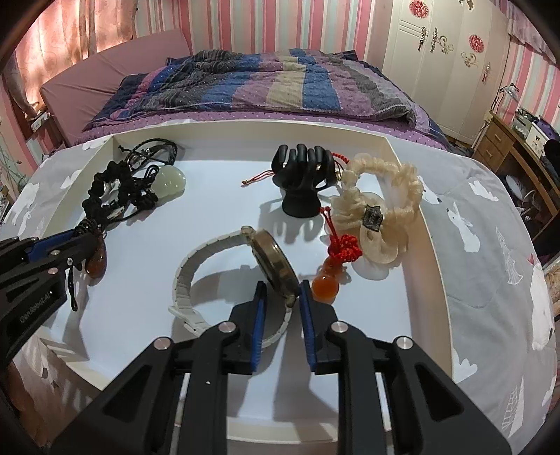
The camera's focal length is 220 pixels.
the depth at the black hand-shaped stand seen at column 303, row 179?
14.7 cm
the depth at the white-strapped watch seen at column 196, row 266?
12.2 cm
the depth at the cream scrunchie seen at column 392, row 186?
16.0 cm
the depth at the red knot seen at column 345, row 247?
13.4 cm
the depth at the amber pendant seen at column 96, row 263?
12.6 cm
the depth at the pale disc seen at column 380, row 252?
13.9 cm
